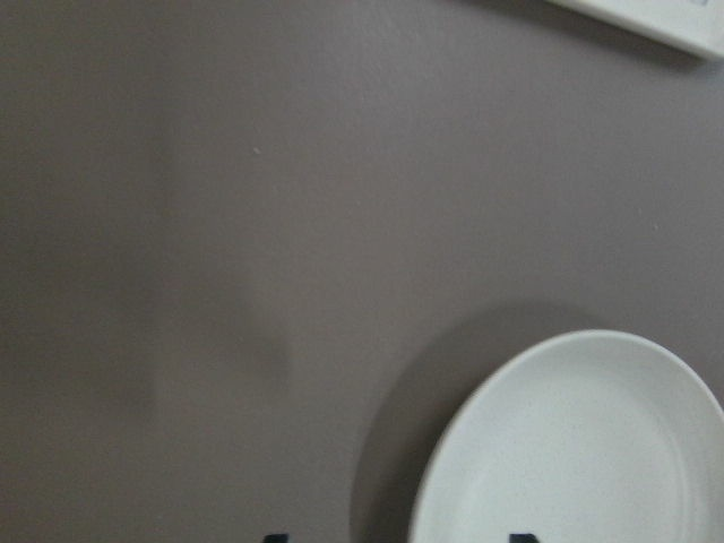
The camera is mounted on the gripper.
The depth of pixel (710, 456) is 27.2 cm.
With pixel (109, 167) set to zero depth, pixel (528, 519) sits at 5.3 cm.
Out of pixel (89, 387) and pixel (358, 499), the one further from the camera is pixel (358, 499).
Pixel (180, 456) sits 19.8 cm from the camera.
Looking through the camera, pixel (444, 33) is about 24.1 cm away.
